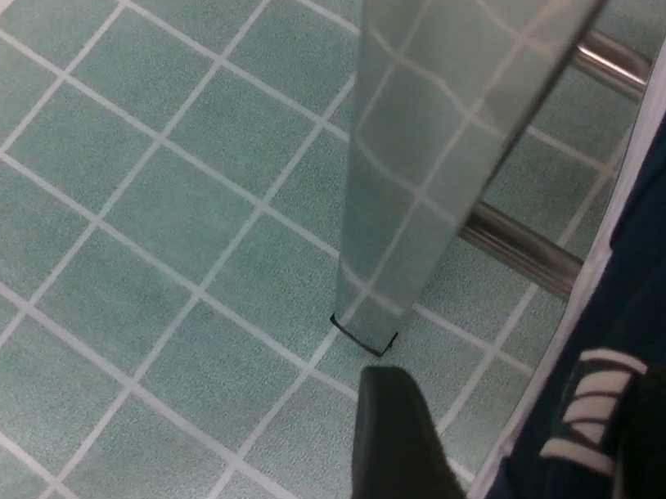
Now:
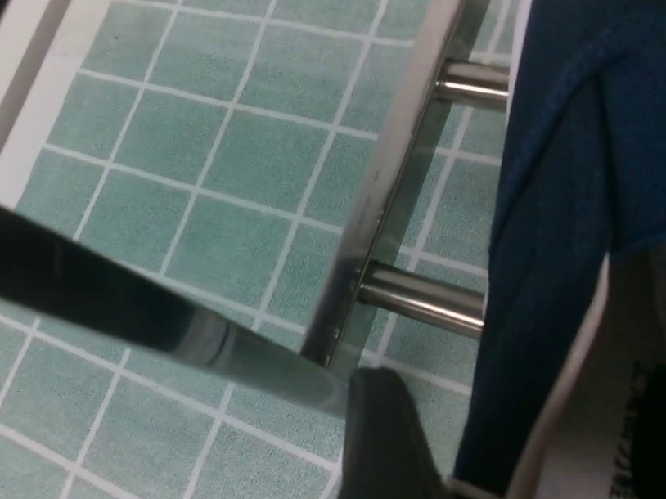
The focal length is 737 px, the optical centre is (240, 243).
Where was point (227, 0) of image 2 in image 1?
out of view
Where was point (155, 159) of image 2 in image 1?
[180, 12]
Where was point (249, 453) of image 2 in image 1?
[223, 335]
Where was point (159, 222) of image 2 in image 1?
[172, 81]
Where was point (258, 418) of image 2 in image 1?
[238, 304]
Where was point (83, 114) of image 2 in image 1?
out of view
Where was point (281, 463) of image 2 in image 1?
[253, 351]
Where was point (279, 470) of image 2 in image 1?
[250, 357]
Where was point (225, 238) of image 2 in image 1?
[241, 119]
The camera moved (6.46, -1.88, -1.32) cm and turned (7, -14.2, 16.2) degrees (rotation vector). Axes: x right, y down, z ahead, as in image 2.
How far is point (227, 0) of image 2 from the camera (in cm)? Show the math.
In image 1: out of view, so can't triangulate
Depth by eye ≈ 32.0 cm
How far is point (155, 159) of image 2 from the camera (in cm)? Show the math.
In image 1: (180, 12)
Lens distortion: small
Corrected for the turn = (180, 12) rotated by (-7, 14.2, -16.2) degrees = (312, 106)
Shift in x = 312 − 155 = 157 px
Pixels from centre = 312 − 240 = 72 px
Depth = (focal length × move right − pixels from centre × move ahead) / shift = (737 × 6.46 − 72 × (-1.32)) / 157 = (4761.02 − (-95.04)) / 157 = 4856.06 / 157 = 30.9 cm
